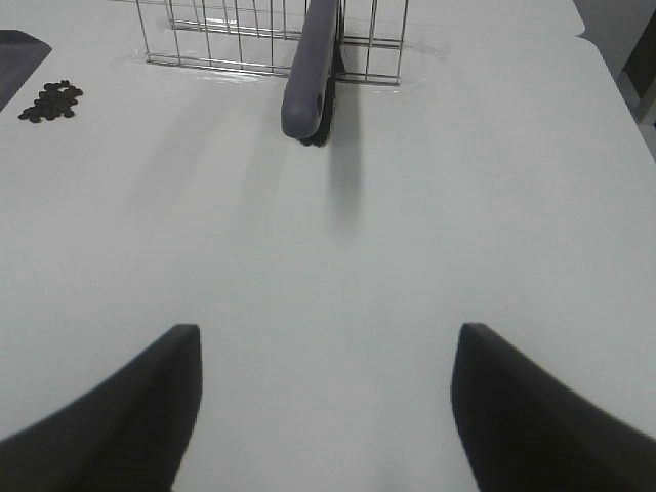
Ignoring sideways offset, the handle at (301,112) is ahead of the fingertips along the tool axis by 9.9 inches.
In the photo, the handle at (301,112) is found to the left of the gripper.
